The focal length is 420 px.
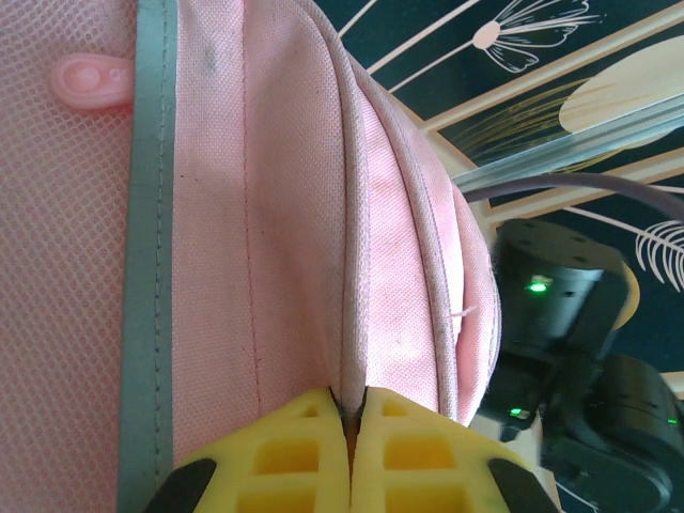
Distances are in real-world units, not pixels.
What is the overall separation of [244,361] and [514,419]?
0.205 m

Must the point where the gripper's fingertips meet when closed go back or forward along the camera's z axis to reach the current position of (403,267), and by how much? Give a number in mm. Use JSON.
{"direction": "forward", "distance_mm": 25}

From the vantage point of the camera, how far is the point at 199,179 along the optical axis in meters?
0.114

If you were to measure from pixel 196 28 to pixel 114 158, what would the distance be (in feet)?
0.145

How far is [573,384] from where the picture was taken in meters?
0.228

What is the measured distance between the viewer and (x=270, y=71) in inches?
4.67

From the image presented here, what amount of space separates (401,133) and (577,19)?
0.491 metres

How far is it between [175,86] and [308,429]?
0.096 metres

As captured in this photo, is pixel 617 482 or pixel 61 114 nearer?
pixel 61 114

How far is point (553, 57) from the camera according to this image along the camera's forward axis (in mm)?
537

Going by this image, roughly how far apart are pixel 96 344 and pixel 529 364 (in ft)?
0.736

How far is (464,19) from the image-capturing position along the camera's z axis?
0.455 meters

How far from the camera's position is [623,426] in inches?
8.37

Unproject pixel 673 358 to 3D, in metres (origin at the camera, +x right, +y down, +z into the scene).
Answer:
(0.534, 0.159, 0.669)

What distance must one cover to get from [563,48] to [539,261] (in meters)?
0.450

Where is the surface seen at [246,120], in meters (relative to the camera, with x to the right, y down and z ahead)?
(-0.027, -0.040, 0.120)

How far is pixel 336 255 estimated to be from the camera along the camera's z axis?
9.8 centimetres

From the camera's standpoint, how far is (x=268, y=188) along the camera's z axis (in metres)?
0.113

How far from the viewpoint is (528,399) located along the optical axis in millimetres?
244

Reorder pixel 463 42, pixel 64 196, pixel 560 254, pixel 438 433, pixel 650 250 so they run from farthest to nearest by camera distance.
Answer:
pixel 650 250 → pixel 463 42 → pixel 560 254 → pixel 64 196 → pixel 438 433

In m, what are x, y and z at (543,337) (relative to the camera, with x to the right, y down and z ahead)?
(0.110, 0.042, 0.228)

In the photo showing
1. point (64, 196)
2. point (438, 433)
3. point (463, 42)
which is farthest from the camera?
point (463, 42)

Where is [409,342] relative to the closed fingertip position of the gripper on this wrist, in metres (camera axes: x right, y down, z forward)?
(0.017, -0.012, 0.020)

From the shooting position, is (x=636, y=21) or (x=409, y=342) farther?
(x=636, y=21)

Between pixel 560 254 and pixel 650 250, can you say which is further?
pixel 650 250

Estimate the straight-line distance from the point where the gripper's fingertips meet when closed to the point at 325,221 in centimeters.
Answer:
4.4

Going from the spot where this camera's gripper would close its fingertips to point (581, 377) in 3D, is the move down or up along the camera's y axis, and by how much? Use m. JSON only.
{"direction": "down", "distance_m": 0.030}
